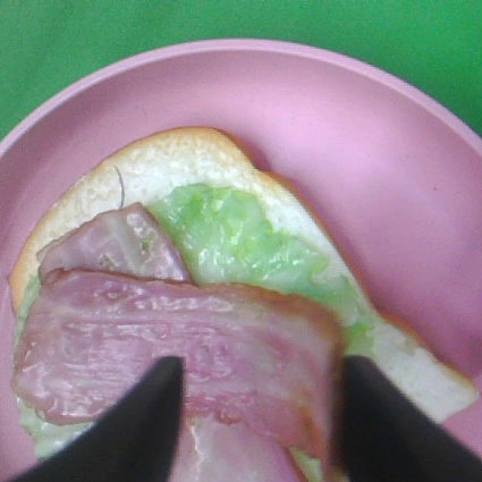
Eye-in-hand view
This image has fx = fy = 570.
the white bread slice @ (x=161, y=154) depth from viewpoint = 17.9 cm
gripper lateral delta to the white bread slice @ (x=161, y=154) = left by 3.1 cm
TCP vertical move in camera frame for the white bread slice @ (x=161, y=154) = up
